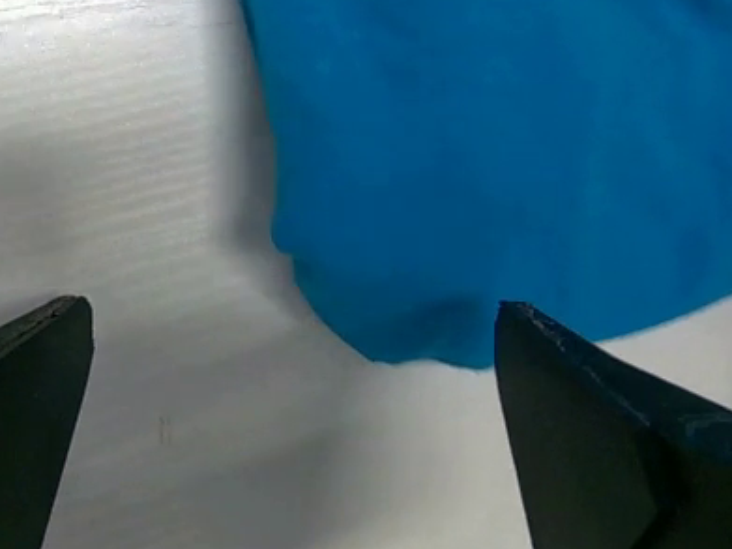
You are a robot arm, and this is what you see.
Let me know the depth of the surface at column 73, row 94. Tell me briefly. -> The surface at column 73, row 94 has a depth from the camera of 144 mm.
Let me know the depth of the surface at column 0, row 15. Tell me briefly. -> The surface at column 0, row 15 has a depth from the camera of 134 mm.
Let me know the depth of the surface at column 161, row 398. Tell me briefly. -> The surface at column 161, row 398 has a depth from the camera of 171 mm.
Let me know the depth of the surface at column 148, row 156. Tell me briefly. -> The surface at column 148, row 156 has a depth from the camera of 155 mm.
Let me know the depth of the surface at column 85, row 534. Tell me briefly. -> The surface at column 85, row 534 has a depth from the camera of 171 mm.
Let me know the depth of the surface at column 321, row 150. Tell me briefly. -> The surface at column 321, row 150 has a depth from the camera of 160 mm.
